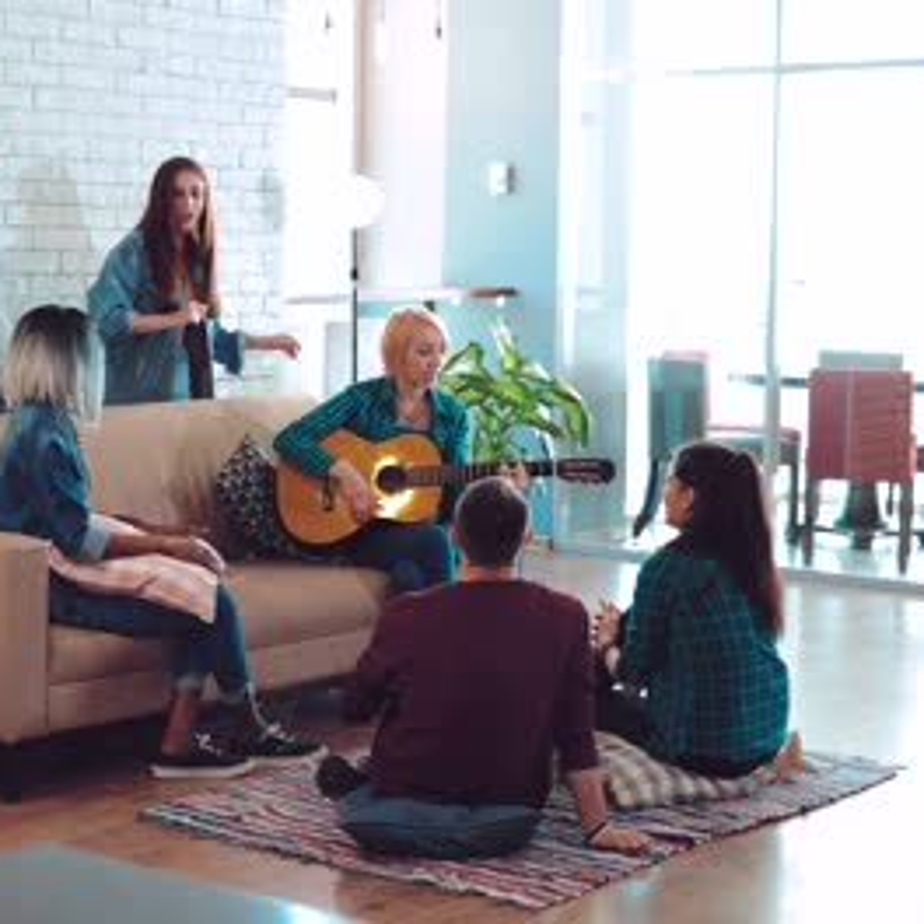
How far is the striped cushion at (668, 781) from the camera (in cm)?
544.5
